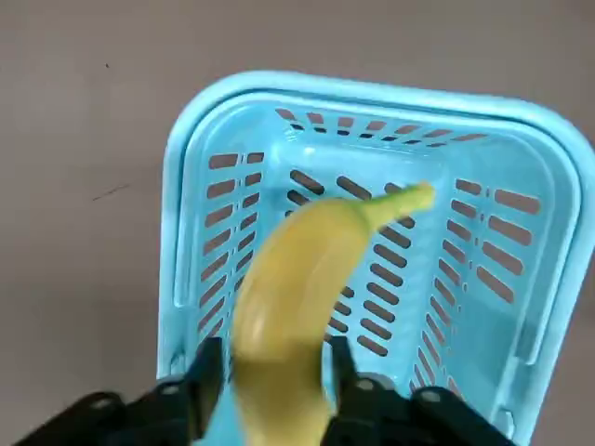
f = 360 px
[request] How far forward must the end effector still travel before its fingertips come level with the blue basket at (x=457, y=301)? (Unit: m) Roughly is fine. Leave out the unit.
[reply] 0.10
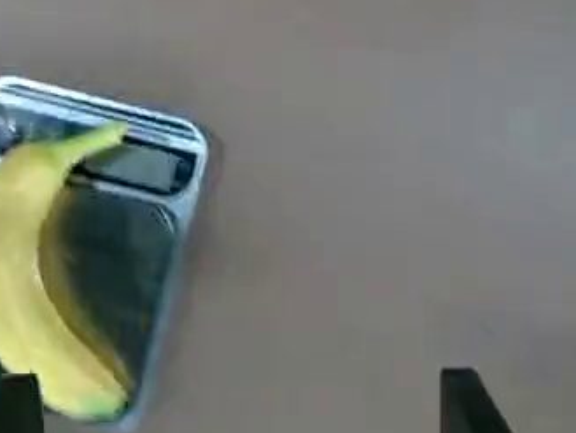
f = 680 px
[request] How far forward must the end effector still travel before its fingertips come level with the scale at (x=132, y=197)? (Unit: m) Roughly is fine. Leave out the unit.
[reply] 0.26
